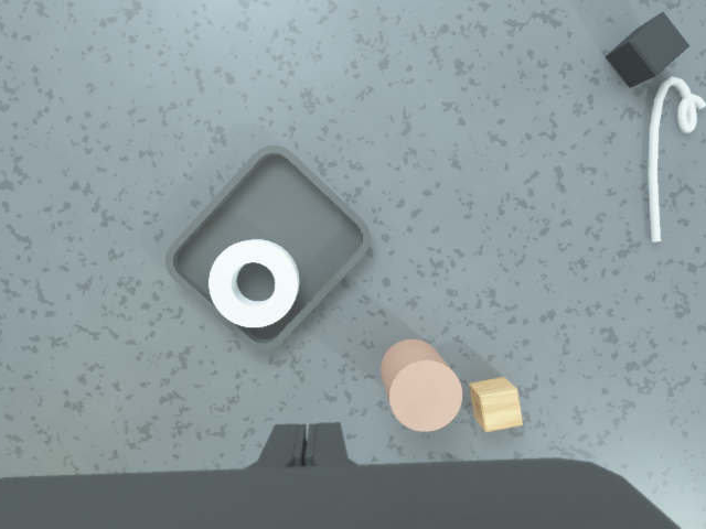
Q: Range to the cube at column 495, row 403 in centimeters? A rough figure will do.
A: 33
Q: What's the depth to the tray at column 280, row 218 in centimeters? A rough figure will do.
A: 34
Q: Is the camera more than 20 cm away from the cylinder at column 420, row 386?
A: yep
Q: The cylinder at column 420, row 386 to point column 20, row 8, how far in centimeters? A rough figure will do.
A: 39
